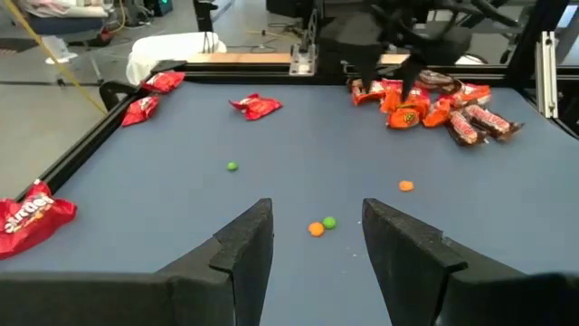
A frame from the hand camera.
If this photo were mirrored horizontally, which would appear on the right, the red candy seen at (34, 217) or the orange candy seen at (317, 226)?
Answer:
The red candy
If this photo is mirrored horizontally, which side of the red candy seen at (34, 217) will the orange candy seen at (317, 226) be on, right or left?
Answer:
Left
